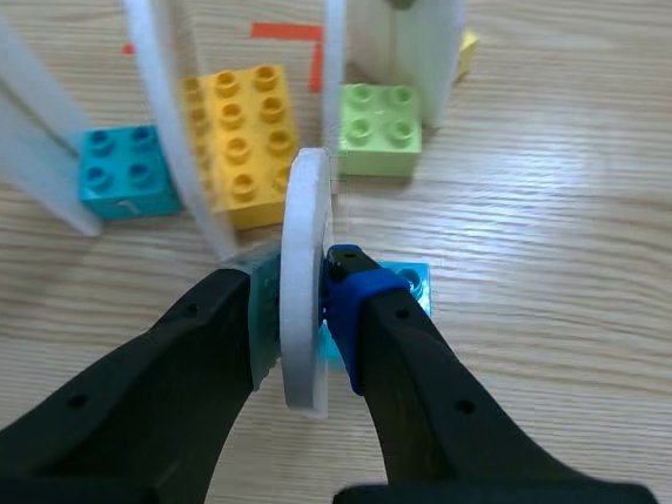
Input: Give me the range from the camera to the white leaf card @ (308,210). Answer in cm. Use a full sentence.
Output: In camera coordinates, the white leaf card @ (308,210) has a depth of 9.5 cm.
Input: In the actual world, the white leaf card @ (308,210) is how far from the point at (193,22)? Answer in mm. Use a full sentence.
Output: Taking depth into account, the white leaf card @ (308,210) and the point at (193,22) are 187 mm apart.
